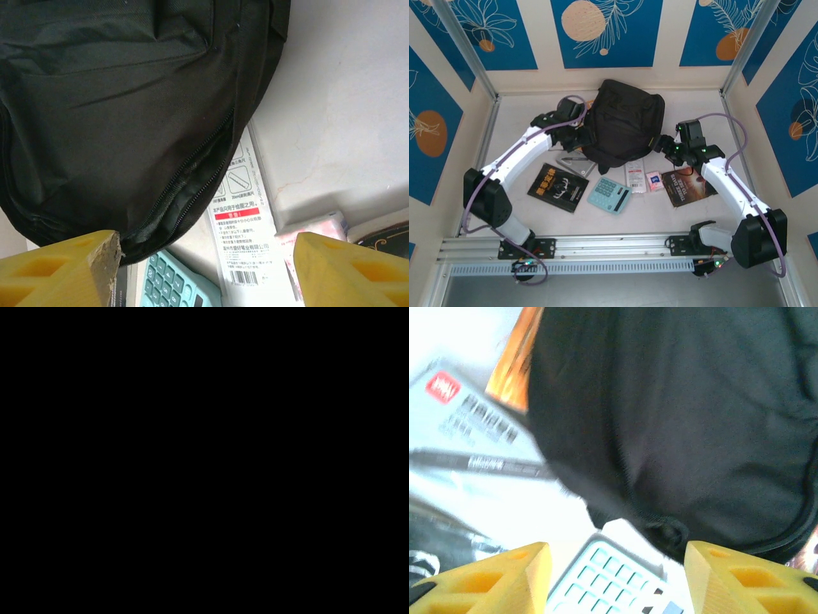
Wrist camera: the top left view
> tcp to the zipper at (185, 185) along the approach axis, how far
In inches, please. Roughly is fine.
Approx. 3 in.
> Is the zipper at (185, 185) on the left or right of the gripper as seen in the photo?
For the zipper at (185, 185), it's left.
